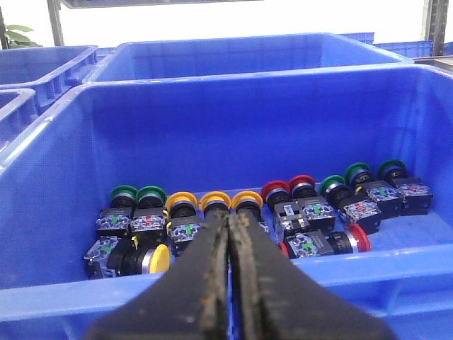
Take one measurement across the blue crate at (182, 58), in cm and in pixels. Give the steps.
Actual size ~ 42.3 cm
Opposite edges: (100, 63), (373, 48)
Size in pixels = sqrt((373 - 100)**2 + (63 - 48)**2) = 273 px
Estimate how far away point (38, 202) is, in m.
0.267
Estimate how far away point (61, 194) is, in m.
0.309
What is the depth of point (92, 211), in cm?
38.2
